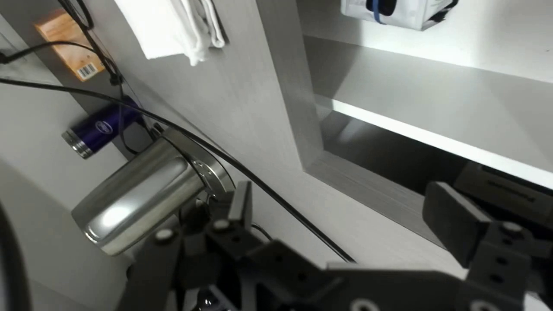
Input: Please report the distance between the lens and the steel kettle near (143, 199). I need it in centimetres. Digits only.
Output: 57.7
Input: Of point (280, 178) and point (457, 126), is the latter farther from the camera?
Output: no
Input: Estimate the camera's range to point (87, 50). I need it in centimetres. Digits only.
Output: 67.6
